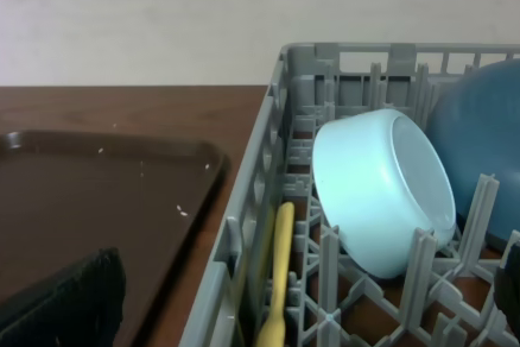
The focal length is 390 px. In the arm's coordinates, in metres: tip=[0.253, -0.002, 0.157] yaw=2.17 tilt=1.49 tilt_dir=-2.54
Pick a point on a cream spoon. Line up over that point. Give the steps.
Cream spoon: pixel (278, 270)
Going straight down, the gripper lands: below the picture
Gap right in the picture: about -0.024 m
Gap up in the picture: about 0.124 m
Picture right, in the arm's axes = (cos(yaw), sin(yaw)) = (cos(2.17), sin(2.17)) = (-0.564, 0.826)
Picture up, in the arm's axes = (-sin(yaw), cos(yaw)) = (-0.826, -0.564)
Move = gap right * picture right + gap up * picture up = -0.024 * (-0.564, 0.826) + 0.124 * (-0.826, -0.564) = (-0.089, -0.090) m
Goal = tip + move = (0.253, -0.002) + (-0.089, -0.090) = (0.164, -0.092) m
Distance to move = sqrt((-0.089)^2 + (-0.090)^2) = 0.127 m
Lined up before moving (within 0.02 m)? 0.127 >= 0.02, so no
